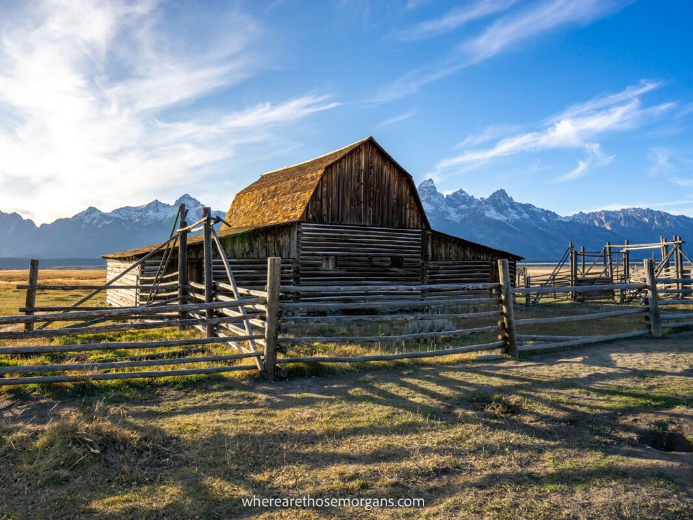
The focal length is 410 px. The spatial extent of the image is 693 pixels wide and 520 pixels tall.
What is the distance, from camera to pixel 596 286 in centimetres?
1059

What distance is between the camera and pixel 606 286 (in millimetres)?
9530

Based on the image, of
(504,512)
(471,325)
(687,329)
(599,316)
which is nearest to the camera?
(504,512)

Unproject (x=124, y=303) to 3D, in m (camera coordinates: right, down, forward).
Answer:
(-10.86, 2.13, 19.87)

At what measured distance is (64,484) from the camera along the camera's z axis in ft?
11.7

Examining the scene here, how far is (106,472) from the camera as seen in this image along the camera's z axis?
379cm

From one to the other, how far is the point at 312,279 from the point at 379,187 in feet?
17.3

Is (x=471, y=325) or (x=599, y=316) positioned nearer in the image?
(x=599, y=316)

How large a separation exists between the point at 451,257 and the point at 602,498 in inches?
691

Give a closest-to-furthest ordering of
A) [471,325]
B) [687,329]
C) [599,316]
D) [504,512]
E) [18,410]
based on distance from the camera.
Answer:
1. [504,512]
2. [18,410]
3. [599,316]
4. [687,329]
5. [471,325]

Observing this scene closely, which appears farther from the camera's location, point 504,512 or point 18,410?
point 18,410

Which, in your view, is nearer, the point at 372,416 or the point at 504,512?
the point at 504,512

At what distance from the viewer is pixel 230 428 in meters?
4.80

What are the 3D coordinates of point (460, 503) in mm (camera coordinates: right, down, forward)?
(935, 1998, 3440)

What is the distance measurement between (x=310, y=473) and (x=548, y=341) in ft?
25.7

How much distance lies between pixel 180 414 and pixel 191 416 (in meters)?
0.19

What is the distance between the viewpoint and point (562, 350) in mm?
9600

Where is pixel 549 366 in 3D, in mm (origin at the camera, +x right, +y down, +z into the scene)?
(3863, 2021, 8033)

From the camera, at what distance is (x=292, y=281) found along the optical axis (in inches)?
659

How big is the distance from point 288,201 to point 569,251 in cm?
1793

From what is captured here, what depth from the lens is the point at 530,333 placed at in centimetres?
1298

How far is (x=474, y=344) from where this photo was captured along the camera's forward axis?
10.7m

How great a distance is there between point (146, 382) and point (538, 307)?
779 inches
